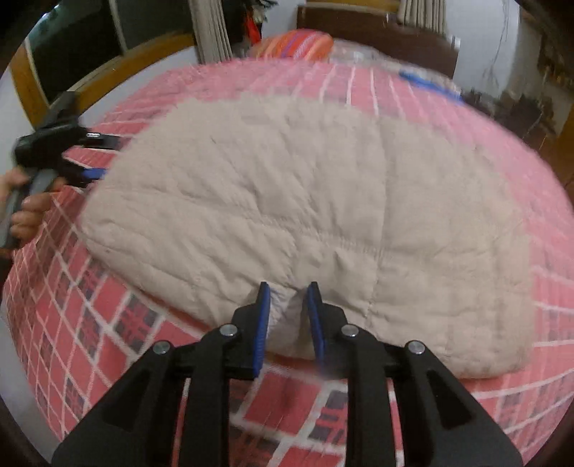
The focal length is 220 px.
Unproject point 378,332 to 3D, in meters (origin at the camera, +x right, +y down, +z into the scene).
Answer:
(0.048, 0.052, 0.103)

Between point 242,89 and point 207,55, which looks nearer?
point 242,89

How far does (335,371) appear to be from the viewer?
0.062 metres

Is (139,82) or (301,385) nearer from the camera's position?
(301,385)

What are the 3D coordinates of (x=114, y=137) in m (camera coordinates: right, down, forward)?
(-0.307, -0.170, 0.264)

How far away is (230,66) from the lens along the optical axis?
15.91 inches

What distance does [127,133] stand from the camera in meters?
0.260

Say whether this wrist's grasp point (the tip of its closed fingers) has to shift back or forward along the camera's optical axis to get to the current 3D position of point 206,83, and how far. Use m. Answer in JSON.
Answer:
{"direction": "forward", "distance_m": 0.206}

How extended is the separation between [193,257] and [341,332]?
95 mm

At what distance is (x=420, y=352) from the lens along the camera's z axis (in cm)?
5.9

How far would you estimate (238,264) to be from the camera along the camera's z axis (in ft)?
0.404

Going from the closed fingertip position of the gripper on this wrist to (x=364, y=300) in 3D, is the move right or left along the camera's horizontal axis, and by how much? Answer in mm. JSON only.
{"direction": "right", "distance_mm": 40}

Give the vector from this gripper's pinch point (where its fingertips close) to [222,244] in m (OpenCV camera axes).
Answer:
(-0.041, -0.031, 0.000)

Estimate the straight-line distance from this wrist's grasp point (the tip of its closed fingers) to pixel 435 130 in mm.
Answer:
267

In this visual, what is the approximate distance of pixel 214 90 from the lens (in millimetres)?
301

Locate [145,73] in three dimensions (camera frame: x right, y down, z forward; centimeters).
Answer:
(-101.5, -113.3, 97.8)

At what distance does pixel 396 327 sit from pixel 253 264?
0.289ft

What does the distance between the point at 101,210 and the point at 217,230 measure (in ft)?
0.414

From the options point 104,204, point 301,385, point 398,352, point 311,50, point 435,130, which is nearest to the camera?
point 398,352

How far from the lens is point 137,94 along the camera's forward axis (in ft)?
1.333

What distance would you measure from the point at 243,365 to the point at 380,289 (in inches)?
3.29

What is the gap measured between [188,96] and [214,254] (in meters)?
0.333

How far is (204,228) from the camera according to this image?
5.32 inches

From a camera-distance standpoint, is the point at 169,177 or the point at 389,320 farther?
the point at 169,177

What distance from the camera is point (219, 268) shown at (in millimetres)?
123

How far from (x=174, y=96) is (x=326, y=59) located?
123.2cm

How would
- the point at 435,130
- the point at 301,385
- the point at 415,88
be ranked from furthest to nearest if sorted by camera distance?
the point at 415,88 > the point at 435,130 > the point at 301,385
